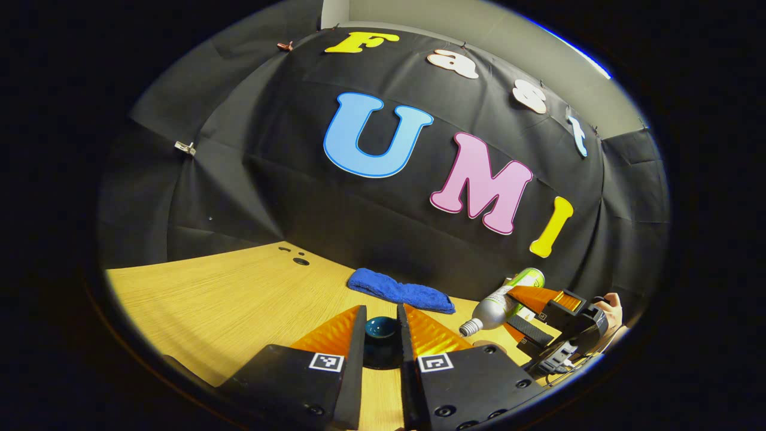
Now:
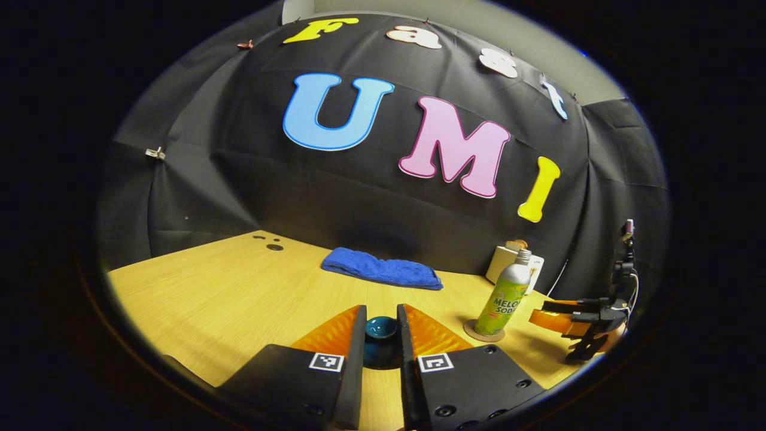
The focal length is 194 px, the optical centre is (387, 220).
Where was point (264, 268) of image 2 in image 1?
[294, 283]
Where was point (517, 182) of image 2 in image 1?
[533, 220]
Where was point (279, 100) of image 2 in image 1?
[320, 116]
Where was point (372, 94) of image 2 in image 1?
[412, 125]
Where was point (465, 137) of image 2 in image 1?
[492, 176]
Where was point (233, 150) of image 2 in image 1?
[267, 159]
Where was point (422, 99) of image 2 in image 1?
[458, 135]
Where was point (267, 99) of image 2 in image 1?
[308, 112]
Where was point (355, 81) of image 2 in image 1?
[397, 108]
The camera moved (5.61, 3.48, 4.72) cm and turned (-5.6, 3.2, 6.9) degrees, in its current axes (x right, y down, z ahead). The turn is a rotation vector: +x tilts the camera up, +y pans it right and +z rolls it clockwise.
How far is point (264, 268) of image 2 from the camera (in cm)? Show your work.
Same point in image 1: (294, 283)
Lens distortion: too large to triangulate
Depth ≈ 37.3 cm
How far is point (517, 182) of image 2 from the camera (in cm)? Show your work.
Same point in image 1: (533, 220)
Lens distortion: too large to triangulate
Depth ≈ 63.8 cm
